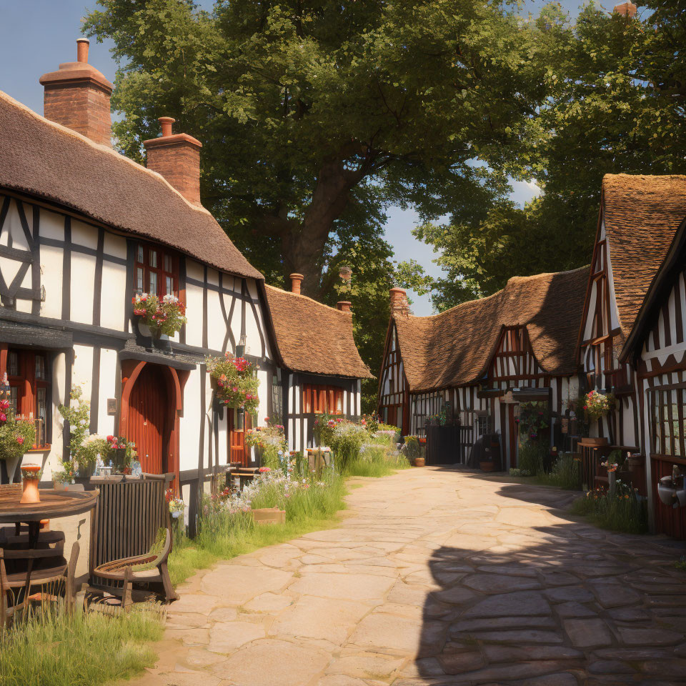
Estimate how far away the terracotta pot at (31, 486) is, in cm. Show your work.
Edges: (31, 464), (30, 503)
True size ~ 36.2 cm
Apparent size = sqrt((31 - 30)**2 + (503 - 464)**2) = 39 px
Focal length ~ 720 px
Depth = focal length * true size / apparent size = 720 * 36.2 / 39 = 668.3 cm
